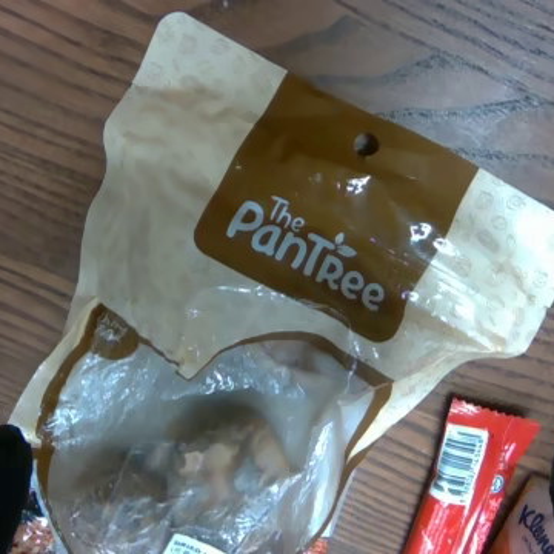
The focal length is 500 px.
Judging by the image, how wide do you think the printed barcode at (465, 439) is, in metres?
0.015 m
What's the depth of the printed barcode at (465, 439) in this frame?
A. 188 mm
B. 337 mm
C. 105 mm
A
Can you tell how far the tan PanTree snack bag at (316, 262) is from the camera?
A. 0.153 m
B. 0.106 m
A
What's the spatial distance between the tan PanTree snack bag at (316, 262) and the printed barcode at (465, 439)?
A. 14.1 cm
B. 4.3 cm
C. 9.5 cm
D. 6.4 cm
C
